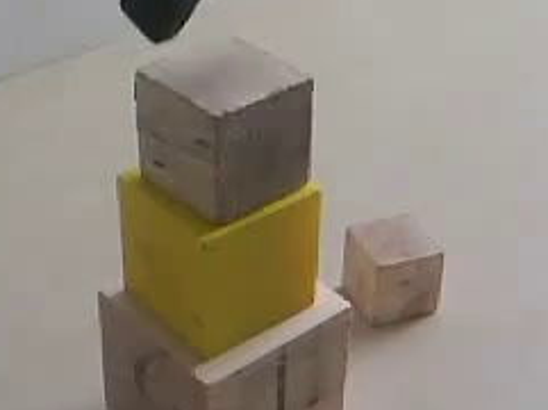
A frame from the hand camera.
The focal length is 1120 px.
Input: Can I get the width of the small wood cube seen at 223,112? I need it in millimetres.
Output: 67
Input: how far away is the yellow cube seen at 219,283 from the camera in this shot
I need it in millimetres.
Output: 433
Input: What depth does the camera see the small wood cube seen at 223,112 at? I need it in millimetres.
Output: 402
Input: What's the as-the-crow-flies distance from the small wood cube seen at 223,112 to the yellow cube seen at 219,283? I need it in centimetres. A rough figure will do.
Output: 7
